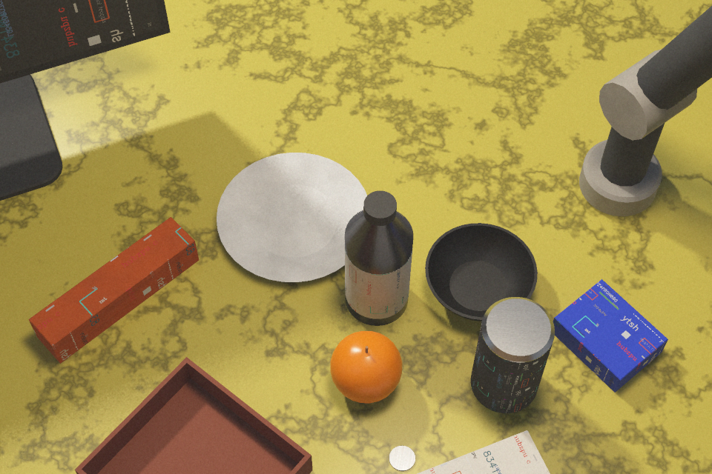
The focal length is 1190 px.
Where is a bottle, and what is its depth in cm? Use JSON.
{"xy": [377, 261], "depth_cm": 109.8}
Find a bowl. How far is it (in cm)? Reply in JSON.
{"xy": [479, 269], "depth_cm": 123.4}
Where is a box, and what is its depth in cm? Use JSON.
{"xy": [114, 289], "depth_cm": 117.8}
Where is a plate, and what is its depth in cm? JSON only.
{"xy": [289, 216], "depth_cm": 126.7}
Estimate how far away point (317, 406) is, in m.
1.156
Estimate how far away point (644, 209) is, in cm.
127.1
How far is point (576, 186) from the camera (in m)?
1.294
